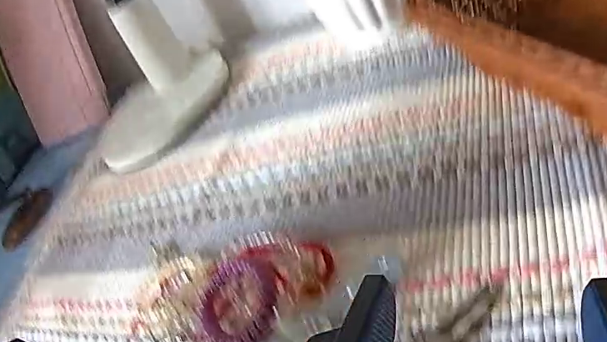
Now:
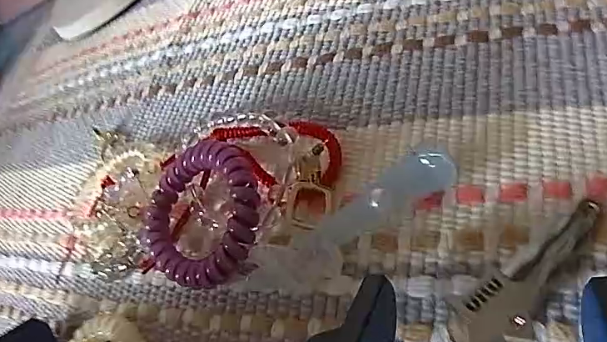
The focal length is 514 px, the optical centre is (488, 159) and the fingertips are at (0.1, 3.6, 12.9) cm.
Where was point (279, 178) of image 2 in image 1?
[290, 278]
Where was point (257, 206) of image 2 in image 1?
[276, 296]
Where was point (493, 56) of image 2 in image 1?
[435, 188]
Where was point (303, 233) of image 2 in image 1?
[308, 314]
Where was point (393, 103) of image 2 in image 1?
[369, 225]
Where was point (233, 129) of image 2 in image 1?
[259, 246]
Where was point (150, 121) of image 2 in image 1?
[195, 239]
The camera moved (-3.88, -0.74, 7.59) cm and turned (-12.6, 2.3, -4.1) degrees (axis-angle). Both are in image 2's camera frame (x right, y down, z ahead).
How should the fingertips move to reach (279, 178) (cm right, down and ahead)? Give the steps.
Match in image 1: (290, 278)
Lens distortion: too large to triangulate
Estimated depth: about 16.0 cm
Right of the camera: about -6.9 cm
Down from the camera: about 0.6 cm
Offset = (right, down, depth) - fingertips = (-6.9, 0.6, 16.0) - (0.1, 3.6, 12.9) = (-7.0, -3.0, 3.1) cm
Would closing now pinch that exact spot? no
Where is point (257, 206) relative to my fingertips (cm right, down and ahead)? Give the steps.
Match in image 1: (276, 296)
Lens distortion: too large to triangulate
Estimated depth: about 15.0 cm
Right of the camera: about -7.3 cm
Down from the camera: about 1.5 cm
Offset = (right, down, depth) - fingertips = (-7.3, 1.5, 15.0) - (0.1, 3.6, 12.9) = (-7.4, -2.1, 2.1) cm
Would closing now pinch that exact spot? no
